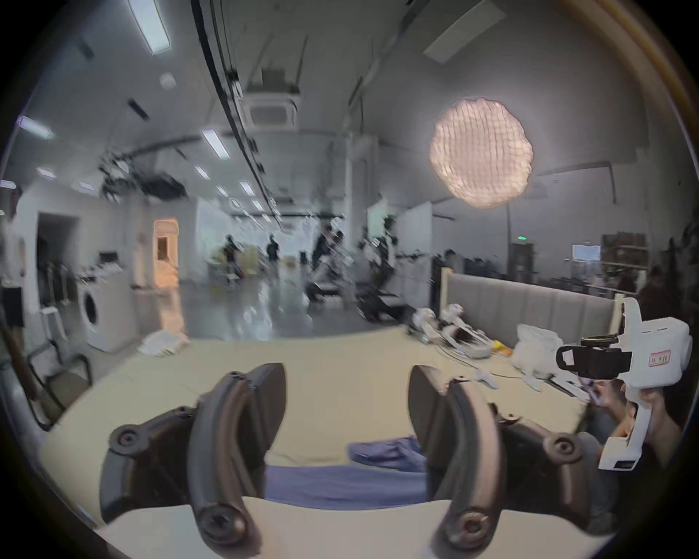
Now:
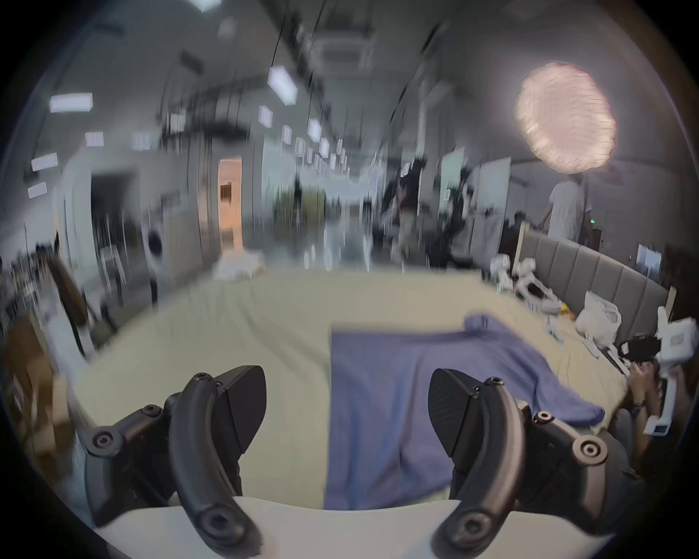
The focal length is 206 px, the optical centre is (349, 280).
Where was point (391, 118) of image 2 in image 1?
[321, 171]
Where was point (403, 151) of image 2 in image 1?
[333, 204]
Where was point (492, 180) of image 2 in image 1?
[415, 225]
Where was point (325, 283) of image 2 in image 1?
[243, 362]
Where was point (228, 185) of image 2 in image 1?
[165, 240]
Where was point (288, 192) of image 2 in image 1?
[223, 248]
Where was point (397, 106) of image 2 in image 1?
[328, 158]
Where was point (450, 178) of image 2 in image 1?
[377, 227]
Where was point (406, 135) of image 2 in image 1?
[334, 189]
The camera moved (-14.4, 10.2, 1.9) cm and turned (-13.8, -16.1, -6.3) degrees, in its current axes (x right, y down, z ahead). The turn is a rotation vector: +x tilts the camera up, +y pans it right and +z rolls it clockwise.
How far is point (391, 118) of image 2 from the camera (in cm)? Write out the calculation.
In image 1: (321, 171)
Lens distortion: too large to triangulate
Depth by eye ≈ 593.3 cm
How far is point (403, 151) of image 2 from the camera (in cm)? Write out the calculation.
In image 1: (333, 204)
Lens distortion: too large to triangulate
Depth by eye ≈ 638.4 cm
